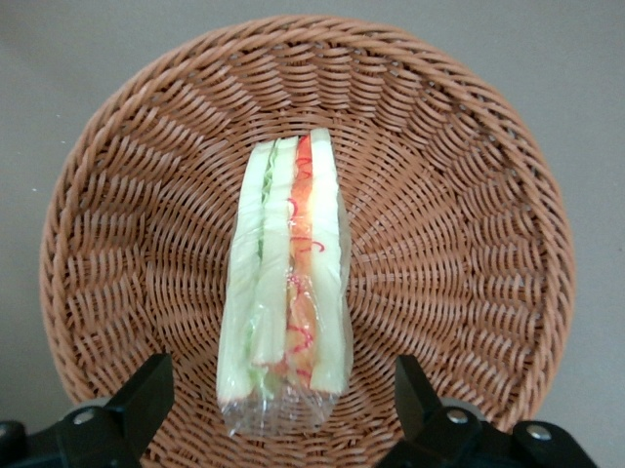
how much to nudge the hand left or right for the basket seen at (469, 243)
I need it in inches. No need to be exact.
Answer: 4 in to the right
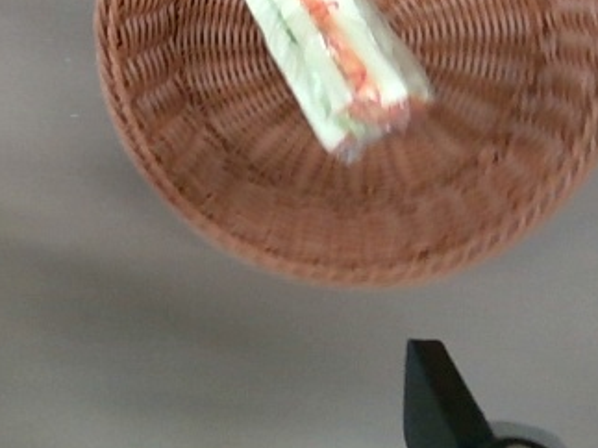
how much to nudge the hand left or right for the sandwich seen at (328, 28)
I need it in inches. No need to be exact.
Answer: 2 in to the right
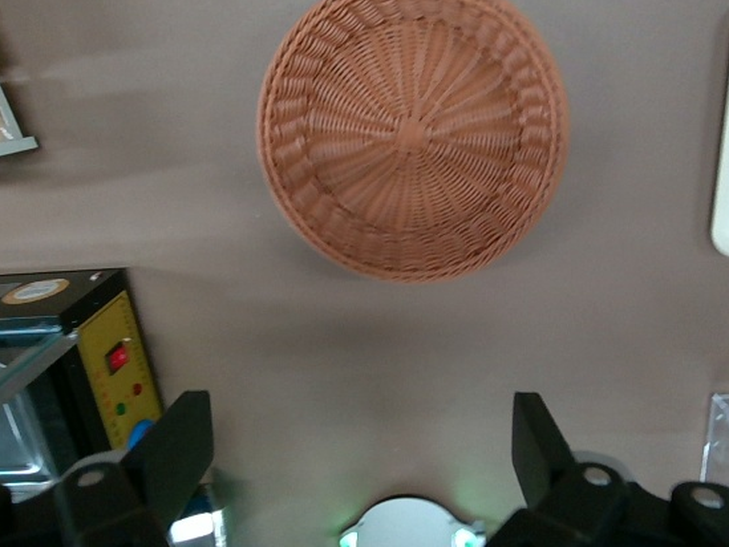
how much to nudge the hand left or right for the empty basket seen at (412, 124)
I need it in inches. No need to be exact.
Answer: 1 in to the right
